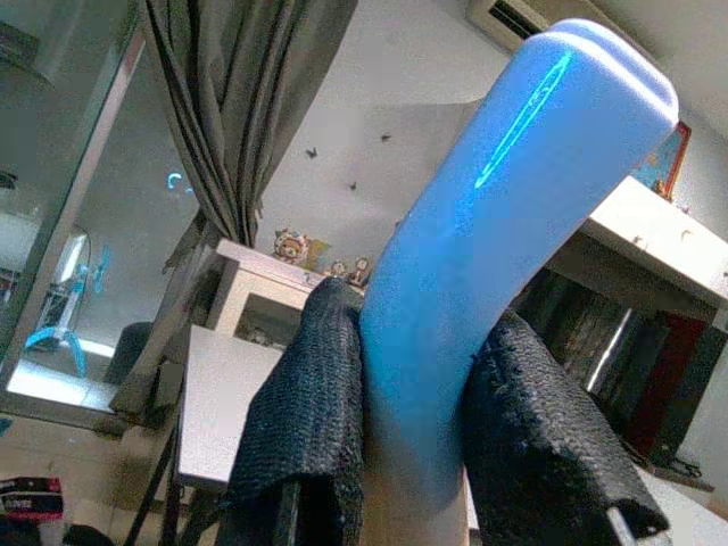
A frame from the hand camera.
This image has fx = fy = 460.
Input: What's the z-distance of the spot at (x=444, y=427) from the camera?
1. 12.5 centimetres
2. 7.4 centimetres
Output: 2.
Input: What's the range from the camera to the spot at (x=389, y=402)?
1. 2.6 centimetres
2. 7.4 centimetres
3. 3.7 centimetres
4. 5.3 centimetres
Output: 2.
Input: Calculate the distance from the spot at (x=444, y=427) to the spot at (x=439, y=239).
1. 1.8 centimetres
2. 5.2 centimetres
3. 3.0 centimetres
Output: 3.
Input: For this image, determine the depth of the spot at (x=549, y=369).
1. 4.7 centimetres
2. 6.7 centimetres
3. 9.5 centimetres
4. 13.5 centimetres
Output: 2.
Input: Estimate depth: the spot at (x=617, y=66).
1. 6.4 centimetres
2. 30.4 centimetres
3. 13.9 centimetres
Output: 1.
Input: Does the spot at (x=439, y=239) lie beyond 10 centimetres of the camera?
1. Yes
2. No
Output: 2.
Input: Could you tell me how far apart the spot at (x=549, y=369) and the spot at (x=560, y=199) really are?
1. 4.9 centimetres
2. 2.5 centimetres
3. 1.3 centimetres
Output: 2.
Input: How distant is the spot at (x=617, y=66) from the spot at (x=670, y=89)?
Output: 1.3 centimetres
